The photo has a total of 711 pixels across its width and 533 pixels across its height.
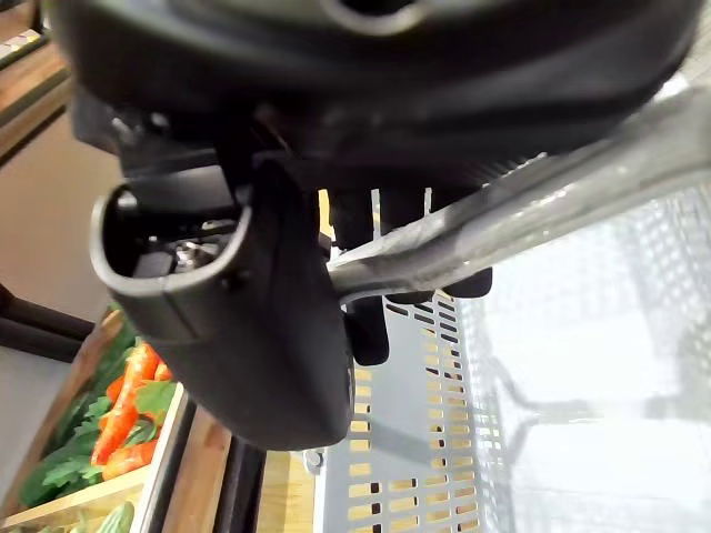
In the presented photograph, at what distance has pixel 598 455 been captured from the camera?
262mm

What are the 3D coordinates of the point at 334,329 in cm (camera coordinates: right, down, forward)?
(-0.7, 1.4, 8.3)

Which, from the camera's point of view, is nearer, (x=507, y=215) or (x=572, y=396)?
(x=507, y=215)

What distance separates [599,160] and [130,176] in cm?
7.8

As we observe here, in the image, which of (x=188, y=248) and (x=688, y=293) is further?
(x=688, y=293)

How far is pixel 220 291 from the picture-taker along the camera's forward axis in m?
0.053

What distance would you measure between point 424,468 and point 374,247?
24.2cm

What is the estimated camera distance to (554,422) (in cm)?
28.7

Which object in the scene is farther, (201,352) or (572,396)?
(572,396)

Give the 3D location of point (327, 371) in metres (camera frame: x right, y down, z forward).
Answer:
(-0.009, 0.024, 0.079)

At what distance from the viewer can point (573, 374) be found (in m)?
0.291

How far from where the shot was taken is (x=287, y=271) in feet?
0.207

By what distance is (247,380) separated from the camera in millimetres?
67

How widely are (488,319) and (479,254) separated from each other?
0.310 meters

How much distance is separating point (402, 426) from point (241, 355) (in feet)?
0.784

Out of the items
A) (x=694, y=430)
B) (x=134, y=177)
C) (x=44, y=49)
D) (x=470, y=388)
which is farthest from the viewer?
(x=44, y=49)

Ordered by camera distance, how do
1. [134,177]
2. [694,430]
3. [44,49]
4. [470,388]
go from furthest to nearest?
[44,49] → [470,388] → [694,430] → [134,177]

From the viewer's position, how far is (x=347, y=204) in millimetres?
108

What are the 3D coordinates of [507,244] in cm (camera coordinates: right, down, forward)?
(2.9, -0.5, 6.9)

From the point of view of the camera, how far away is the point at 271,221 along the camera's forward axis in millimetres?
60

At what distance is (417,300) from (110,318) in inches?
36.45

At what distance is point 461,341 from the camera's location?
1.153 feet

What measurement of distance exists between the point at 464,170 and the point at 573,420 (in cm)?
29.8
